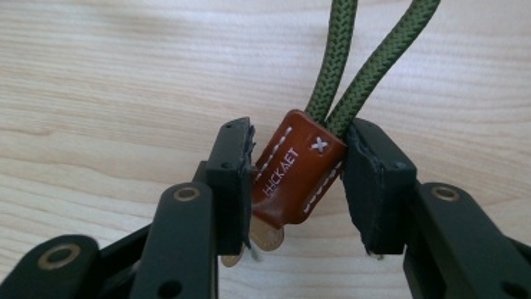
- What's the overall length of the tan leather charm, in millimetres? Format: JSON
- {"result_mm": 34}
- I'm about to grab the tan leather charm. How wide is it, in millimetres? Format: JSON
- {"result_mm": 22}
